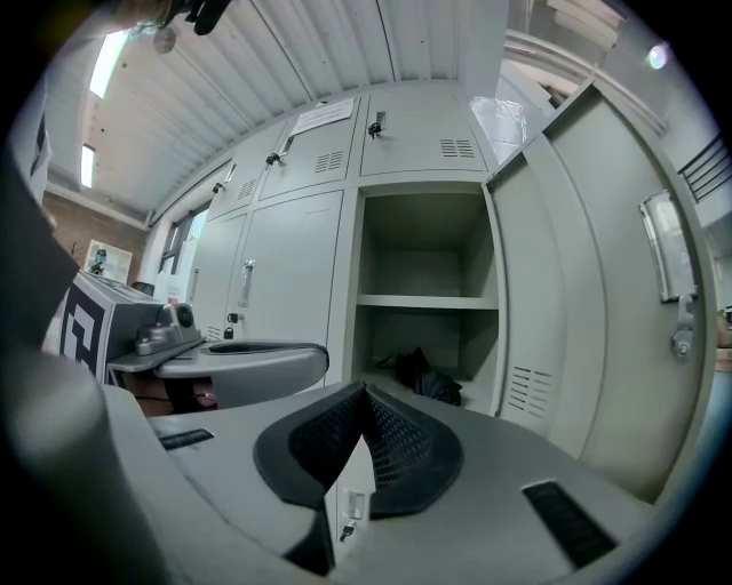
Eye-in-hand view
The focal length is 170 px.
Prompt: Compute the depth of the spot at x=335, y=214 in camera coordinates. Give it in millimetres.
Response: 314 millimetres or so.

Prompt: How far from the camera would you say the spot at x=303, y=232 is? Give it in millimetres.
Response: It's about 326 millimetres away.

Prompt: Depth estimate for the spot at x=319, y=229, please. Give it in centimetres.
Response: It's 31.7 centimetres away.

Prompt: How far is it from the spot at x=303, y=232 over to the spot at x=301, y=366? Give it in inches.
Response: I get 11.5 inches.

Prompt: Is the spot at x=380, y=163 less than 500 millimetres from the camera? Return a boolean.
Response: true

